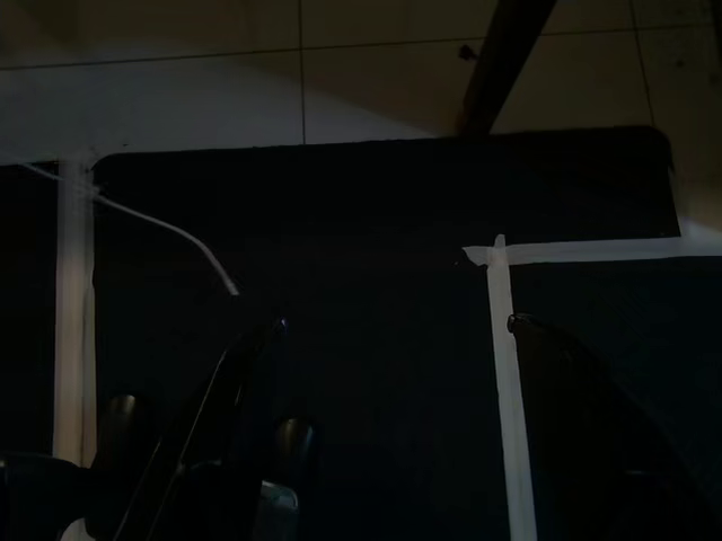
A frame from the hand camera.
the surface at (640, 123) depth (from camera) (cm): 76.4
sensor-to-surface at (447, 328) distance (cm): 69.2
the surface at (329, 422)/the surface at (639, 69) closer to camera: surface at (329, 422)
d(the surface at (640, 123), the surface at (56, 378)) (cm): 102.0
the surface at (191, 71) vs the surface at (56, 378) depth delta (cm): 11.1
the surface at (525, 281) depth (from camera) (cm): 70.3
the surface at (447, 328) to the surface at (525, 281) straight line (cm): 14.2
